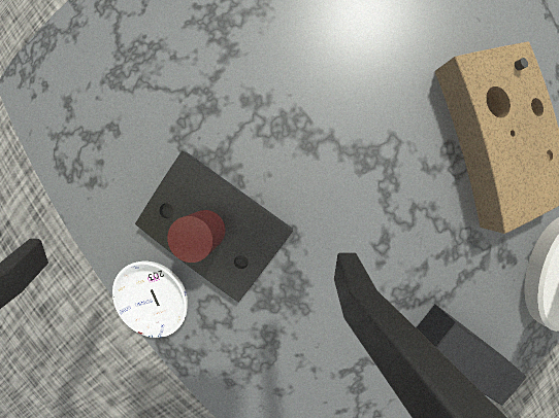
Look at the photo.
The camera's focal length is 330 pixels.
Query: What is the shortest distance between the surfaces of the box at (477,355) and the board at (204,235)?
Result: 10.8 centimetres
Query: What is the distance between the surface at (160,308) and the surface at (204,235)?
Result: 8.3 centimetres
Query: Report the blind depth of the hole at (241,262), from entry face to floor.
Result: 0.6 centimetres
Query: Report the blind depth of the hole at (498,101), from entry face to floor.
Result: 2.0 centimetres
